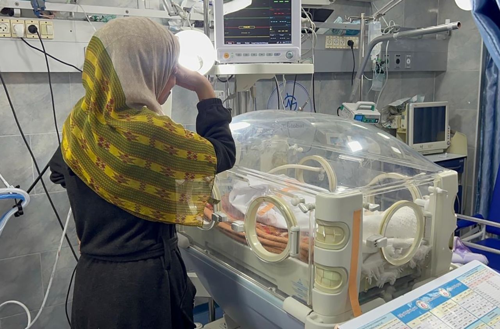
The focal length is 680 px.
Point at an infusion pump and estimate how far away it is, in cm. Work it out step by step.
Position in the image: (360, 112)
Opposite edges: (338, 109), (379, 114)
Span in pixels = √((379 - 338)² + (114 - 109)²) = 41 px
Real span ≈ 21.5 cm
Distance = focal length × real span / span in pixels = 680 × 21.5 / 41 = 356.6 cm
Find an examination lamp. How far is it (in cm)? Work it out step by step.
Position in the image: (196, 51)
Opposite edges: (185, 30), (207, 72)
Span in pixels = √((207 - 185)² + (72 - 30)²) = 47 px
Real span ≈ 18.1 cm
Distance = focal length × real span / span in pixels = 680 × 18.1 / 47 = 261.9 cm
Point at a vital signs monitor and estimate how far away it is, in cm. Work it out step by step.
Position in the image: (428, 127)
Opposite edges: (427, 102), (429, 153)
Span in pixels = √((429 - 427)² + (153 - 102)²) = 51 px
Real span ≈ 30.1 cm
Distance = focal length × real span / span in pixels = 680 × 30.1 / 51 = 401.3 cm
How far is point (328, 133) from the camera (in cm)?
266.9
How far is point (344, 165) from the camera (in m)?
2.58
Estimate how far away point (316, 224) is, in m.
2.12
